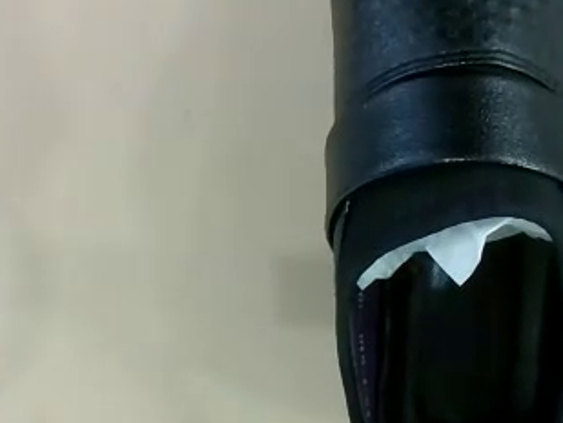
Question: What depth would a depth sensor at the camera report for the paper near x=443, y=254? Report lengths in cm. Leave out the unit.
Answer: 13.5

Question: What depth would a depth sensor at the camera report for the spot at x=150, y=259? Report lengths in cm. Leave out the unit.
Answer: 27.2

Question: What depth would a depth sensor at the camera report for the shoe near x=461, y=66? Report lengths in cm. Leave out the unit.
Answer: 14.5

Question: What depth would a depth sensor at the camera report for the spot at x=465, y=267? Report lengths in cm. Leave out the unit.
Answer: 13.3

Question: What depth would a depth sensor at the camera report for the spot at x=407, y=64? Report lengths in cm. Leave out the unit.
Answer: 15.1

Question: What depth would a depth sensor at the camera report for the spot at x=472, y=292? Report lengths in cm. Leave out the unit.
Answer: 15.4

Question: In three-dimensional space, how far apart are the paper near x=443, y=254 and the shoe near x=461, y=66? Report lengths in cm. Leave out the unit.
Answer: 4.4

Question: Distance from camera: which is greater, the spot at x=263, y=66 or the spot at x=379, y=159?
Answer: spot at x=263, y=66

